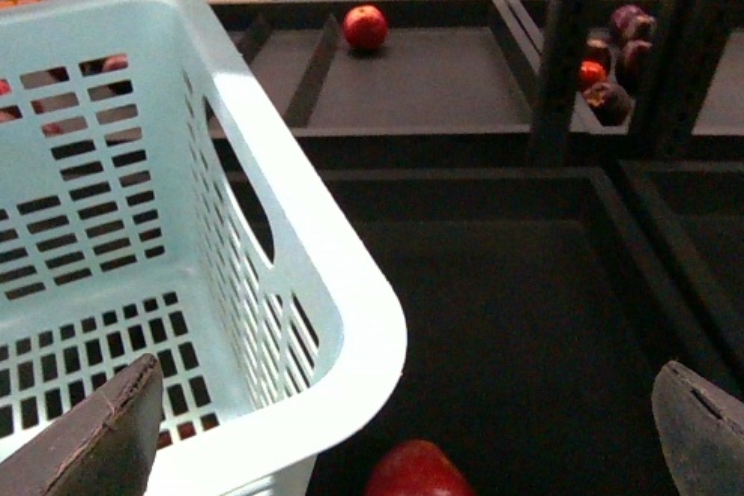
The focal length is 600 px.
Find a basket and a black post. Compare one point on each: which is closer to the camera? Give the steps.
Basket: pixel (75, 238), depth ≈ 38.8 cm
Black post: pixel (556, 92), depth ≈ 76.2 cm
Depths: 38.8 < 76.2
Closer to the camera: basket
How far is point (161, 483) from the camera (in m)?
0.137
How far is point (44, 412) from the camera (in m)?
0.358
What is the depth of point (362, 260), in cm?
19.0
